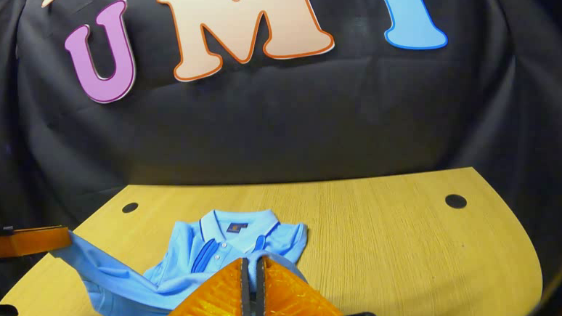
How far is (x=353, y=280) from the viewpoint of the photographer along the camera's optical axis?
0.968 ft

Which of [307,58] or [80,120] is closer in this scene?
[307,58]

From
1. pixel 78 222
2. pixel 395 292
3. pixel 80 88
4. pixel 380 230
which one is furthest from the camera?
pixel 78 222

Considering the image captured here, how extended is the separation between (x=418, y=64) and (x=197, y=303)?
0.57 m

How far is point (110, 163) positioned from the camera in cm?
59.3

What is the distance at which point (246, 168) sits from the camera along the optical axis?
579 millimetres

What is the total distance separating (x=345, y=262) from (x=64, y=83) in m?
0.83

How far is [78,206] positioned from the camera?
62.1 cm

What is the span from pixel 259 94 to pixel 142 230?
0.45 meters

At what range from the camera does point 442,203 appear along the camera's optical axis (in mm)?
405

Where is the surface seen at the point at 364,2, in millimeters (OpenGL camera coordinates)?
(195, 373, -365)

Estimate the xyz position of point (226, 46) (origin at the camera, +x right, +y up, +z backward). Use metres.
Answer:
(-0.109, 0.270, -0.429)

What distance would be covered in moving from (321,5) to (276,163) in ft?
1.41

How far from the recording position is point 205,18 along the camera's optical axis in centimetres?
39.6

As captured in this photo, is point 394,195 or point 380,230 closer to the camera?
point 380,230

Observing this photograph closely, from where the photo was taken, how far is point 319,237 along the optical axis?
1.304 feet

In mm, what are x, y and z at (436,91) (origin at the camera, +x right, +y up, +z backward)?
(373, 175, -434)

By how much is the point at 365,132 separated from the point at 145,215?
0.59 meters

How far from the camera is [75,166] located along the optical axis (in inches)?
21.21

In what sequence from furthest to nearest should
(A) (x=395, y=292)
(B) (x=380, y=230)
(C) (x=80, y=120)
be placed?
1. (C) (x=80, y=120)
2. (B) (x=380, y=230)
3. (A) (x=395, y=292)

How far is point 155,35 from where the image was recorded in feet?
1.34

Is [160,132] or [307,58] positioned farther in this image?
[160,132]

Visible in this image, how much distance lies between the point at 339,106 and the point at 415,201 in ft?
0.94
